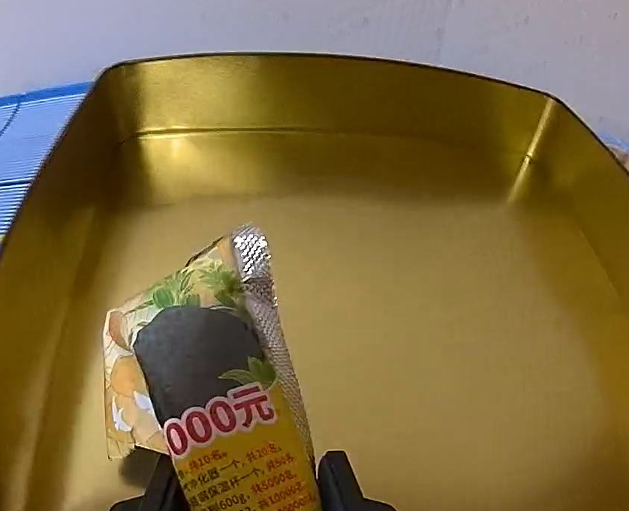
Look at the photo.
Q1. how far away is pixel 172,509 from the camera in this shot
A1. 8.3 cm

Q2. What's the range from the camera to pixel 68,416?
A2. 13.4 cm

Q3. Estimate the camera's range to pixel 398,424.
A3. 15.0 cm

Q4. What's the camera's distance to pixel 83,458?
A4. 12.5 cm

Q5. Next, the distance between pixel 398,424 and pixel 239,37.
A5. 31.1 cm

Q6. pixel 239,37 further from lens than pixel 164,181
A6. Yes

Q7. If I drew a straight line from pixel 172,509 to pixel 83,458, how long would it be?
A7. 6.1 cm

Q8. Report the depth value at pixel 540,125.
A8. 27.3 cm

